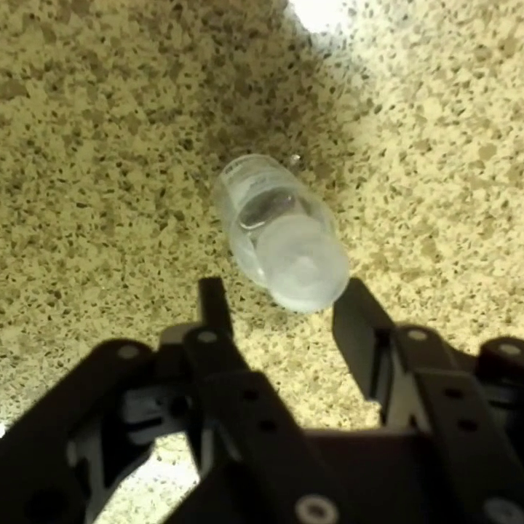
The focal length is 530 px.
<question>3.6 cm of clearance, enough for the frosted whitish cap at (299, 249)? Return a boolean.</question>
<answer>True</answer>
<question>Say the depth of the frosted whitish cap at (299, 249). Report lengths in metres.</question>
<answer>0.142 m.</answer>
